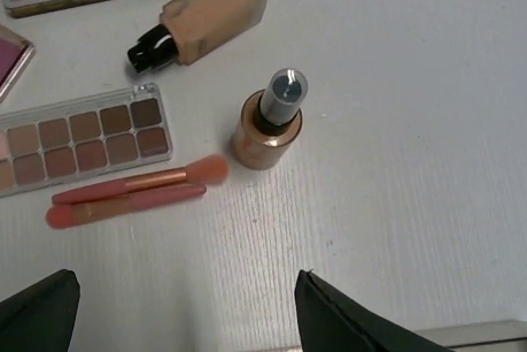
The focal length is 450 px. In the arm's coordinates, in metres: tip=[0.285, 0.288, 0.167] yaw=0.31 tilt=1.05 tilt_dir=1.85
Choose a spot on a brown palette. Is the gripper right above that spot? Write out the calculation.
Brown palette: at (78, 139)
Where the gripper would land: (181, 292)
Error right in the image: about -0.071 m
Error up in the image: about 0.100 m
Image right, in the arm's axes = (cos(yaw), sin(yaw)) = (cos(0.31), sin(0.31)) = (0.952, 0.305)
Image up, in the arm's axes = (-sin(yaw), cos(yaw)) = (-0.305, 0.952)
Move = error right * image right + error up * image up = -0.071 * (0.952, 0.305) + 0.100 * (-0.305, 0.952) = (-0.098, 0.074) m
New position = tip + move = (0.285, 0.288) + (-0.098, 0.074) = (0.187, 0.362) m
Length of the move = sqrt((-0.098)^2 + 0.074^2) = 0.123 m
Lined up (within 0.02 m)? 0.123 >= 0.02, so no
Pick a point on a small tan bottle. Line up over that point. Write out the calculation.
Small tan bottle: at (271, 121)
Where the gripper would land: (181, 292)
Error right in the image: about 0.046 m
Error up in the image: about 0.089 m
Image right, in the arm's axes = (cos(yaw), sin(yaw)) = (cos(0.31), sin(0.31)) = (0.952, 0.305)
Image up, in the arm's axes = (-sin(yaw), cos(yaw)) = (-0.305, 0.952)
Move = error right * image right + error up * image up = 0.046 * (0.952, 0.305) + 0.089 * (-0.305, 0.952) = (0.017, 0.099) m
New position = tip + move = (0.285, 0.288) + (0.017, 0.099) = (0.302, 0.387) m
Length of the move = sqrt(0.017^2 + 0.099^2) = 0.100 m
Lined up already (within 0.02 m)? 0.100 >= 0.02, so no
